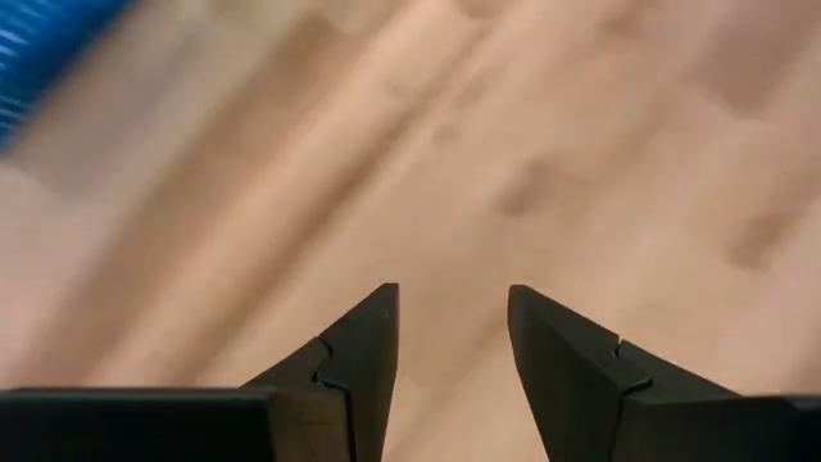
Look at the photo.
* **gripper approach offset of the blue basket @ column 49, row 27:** 10.6 cm.
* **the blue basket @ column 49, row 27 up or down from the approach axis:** Up.
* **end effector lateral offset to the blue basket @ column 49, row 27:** 17.2 cm left.
